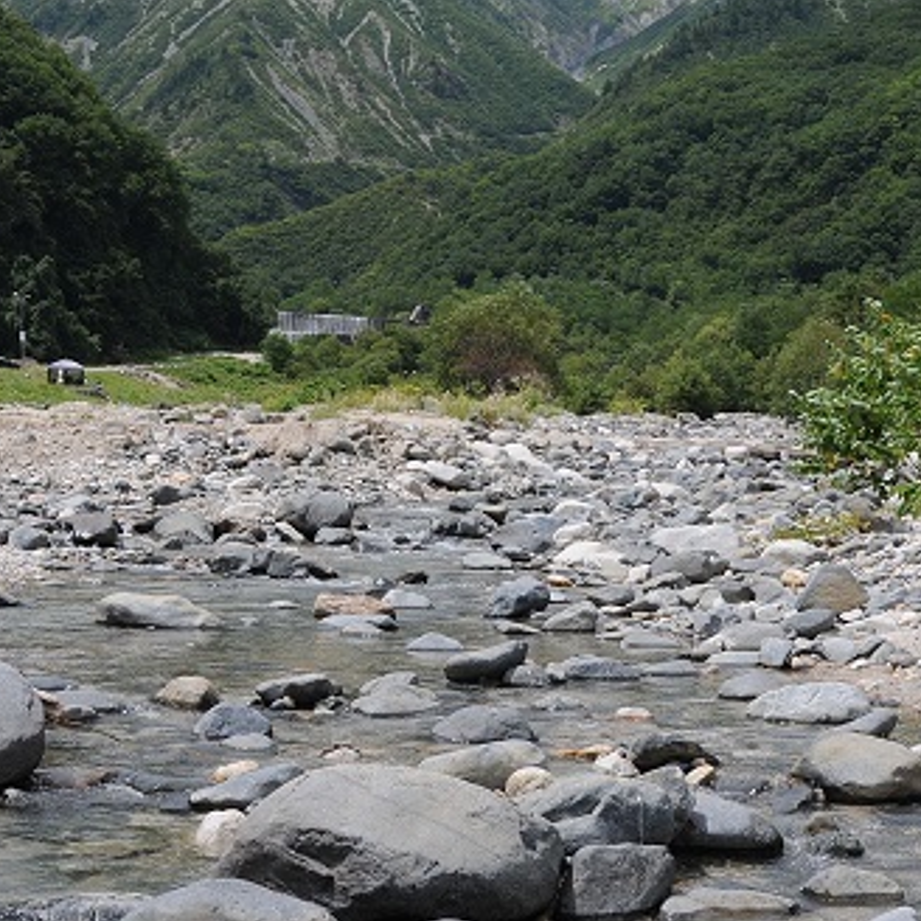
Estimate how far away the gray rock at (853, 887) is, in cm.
599.4
